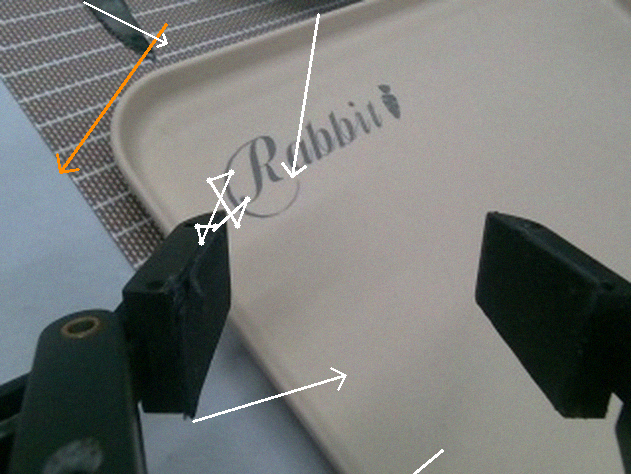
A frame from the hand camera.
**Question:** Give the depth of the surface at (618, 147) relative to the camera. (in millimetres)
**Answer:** 247 millimeters

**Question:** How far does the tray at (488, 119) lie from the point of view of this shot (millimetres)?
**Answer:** 223 millimeters

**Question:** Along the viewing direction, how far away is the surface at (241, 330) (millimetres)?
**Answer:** 140 millimeters

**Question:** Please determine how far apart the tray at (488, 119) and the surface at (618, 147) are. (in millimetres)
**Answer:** 89 millimeters

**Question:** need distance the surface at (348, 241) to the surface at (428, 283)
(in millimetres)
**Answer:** 36 millimeters

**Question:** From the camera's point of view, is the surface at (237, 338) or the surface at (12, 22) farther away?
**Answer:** The surface at (12, 22)

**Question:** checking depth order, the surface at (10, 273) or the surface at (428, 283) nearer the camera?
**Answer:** The surface at (10, 273)

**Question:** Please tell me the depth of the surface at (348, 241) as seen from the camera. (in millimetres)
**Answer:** 167 millimeters

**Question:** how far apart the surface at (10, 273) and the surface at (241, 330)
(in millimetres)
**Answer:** 73 millimeters

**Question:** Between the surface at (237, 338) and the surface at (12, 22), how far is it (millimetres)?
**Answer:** 155 millimeters

